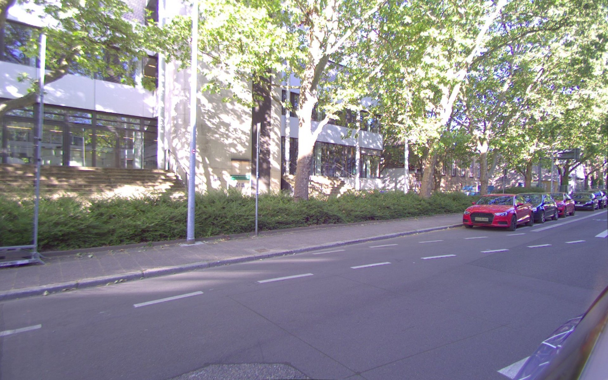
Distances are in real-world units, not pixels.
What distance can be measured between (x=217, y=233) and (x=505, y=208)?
1065 cm

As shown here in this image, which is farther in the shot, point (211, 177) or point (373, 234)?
point (211, 177)

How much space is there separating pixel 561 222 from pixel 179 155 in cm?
1893

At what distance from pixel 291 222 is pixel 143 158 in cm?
1403

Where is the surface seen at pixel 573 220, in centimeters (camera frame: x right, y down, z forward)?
(1382, 164, 1587)

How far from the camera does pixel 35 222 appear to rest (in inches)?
254

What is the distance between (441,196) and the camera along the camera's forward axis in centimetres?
1755

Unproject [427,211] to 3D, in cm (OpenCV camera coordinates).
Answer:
(643, 122, 1588)

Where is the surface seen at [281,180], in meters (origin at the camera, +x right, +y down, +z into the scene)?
(-1.23, -0.36, 21.07)

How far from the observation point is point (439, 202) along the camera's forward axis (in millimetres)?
16655

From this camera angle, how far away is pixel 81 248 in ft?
21.9

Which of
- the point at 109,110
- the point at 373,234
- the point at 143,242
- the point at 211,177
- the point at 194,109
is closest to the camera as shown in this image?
the point at 143,242

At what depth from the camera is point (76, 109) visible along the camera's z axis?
1725cm

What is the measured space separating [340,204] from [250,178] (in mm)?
7143

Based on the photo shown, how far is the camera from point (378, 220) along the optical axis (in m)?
13.3

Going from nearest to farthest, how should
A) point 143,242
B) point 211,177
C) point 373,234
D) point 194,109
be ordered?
point 143,242 → point 194,109 → point 373,234 → point 211,177

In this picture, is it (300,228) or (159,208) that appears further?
(300,228)

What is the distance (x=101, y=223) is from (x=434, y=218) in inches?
526

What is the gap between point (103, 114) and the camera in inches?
854

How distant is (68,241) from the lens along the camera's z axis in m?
6.72

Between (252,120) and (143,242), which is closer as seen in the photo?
(143,242)

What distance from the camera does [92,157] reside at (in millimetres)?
17790

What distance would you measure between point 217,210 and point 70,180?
7724 millimetres
